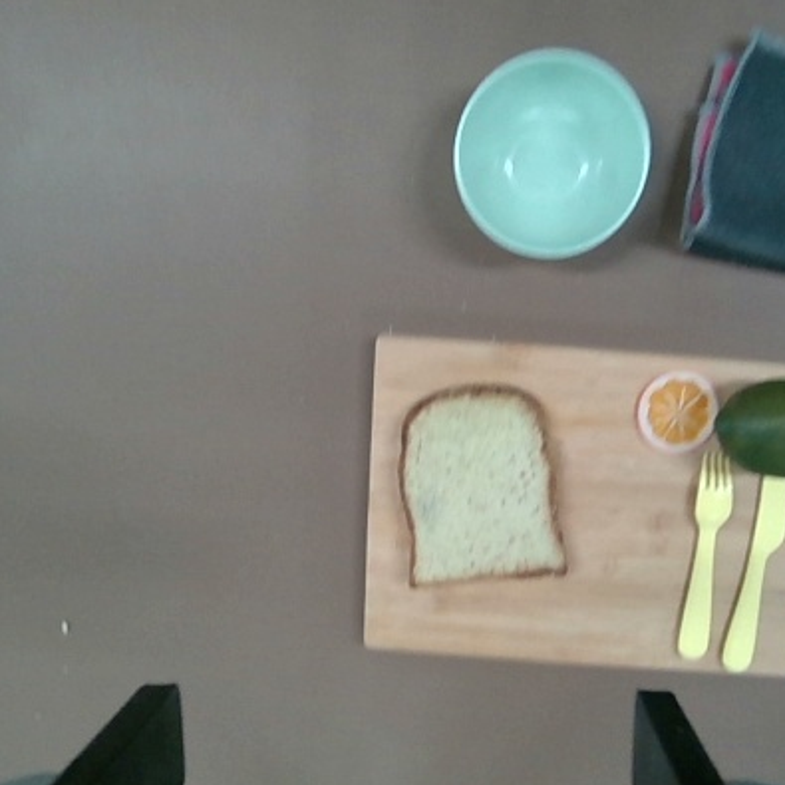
Question: Would a gripper entering from the left border of the photo reach the wooden cutting board seen at (627, 495) sooner than one entering from the right border?
Answer: no

Question: In a vertically flipped version of this photo, is the wooden cutting board seen at (627, 495) on the left or right?
Answer: right

